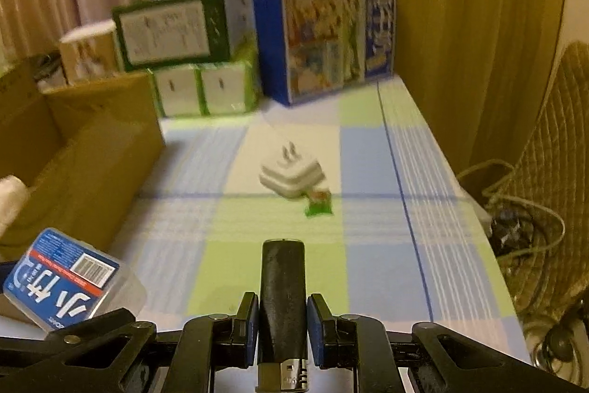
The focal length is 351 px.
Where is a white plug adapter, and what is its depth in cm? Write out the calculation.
Position in the image: (292, 173)
Edge pixels: (277, 194), (304, 155)
Size in the image = sqrt((304 - 277)^2 + (194 - 155)^2) = 47 px
Physical size ≈ 6.0 cm
Depth = focal length * physical size / size in the image = 351 * 6.0 / 47 = 44.8 cm
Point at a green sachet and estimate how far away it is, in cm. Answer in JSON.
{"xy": [319, 204], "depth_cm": 41.1}
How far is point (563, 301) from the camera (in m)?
0.553
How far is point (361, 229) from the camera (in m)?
0.379
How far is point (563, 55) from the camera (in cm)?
55.2
